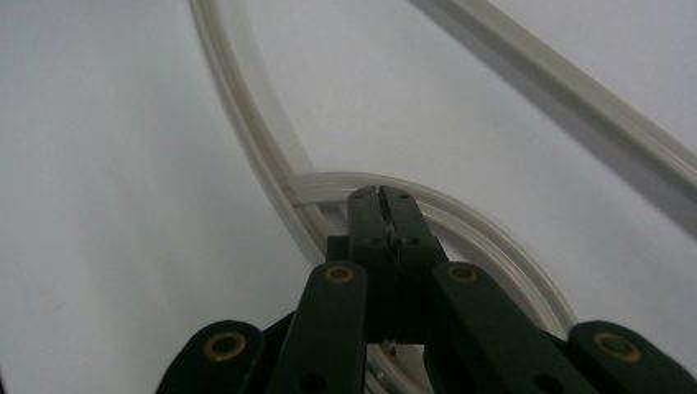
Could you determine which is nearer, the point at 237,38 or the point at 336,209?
the point at 336,209

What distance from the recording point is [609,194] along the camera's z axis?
11.1cm

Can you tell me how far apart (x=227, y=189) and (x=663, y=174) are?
0.463 feet

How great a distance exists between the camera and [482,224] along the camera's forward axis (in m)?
0.102

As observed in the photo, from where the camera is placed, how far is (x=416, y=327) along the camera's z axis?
76 mm

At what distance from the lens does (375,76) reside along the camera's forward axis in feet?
0.415

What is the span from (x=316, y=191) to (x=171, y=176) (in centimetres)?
5.8

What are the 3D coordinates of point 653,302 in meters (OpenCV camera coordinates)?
(0.090, 0.031, 0.104)

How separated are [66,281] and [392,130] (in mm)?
125

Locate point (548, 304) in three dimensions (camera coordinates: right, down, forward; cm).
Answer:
(5.4, 2.9, 9.5)

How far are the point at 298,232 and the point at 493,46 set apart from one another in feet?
0.304

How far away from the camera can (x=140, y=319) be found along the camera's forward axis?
11.9cm

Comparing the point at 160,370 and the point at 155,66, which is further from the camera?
the point at 155,66

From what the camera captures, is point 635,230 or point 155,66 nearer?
point 635,230

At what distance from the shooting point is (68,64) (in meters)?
0.141

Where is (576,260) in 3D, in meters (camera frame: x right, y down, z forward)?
(0.070, 0.020, 0.109)

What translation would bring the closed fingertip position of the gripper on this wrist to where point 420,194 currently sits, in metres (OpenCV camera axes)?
(0.014, -0.007, 0.000)

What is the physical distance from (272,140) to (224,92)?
27 mm

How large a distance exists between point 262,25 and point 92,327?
0.404ft

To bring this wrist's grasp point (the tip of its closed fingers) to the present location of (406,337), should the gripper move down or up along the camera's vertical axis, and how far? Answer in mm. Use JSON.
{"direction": "down", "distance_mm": 24}

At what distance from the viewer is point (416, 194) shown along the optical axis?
4.45 inches

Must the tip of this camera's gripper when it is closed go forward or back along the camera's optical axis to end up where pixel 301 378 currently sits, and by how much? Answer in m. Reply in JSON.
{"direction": "back", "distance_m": 0.069}

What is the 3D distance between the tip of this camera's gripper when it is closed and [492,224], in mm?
34

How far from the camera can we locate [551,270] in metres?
0.105

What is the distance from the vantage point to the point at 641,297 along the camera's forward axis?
105 millimetres
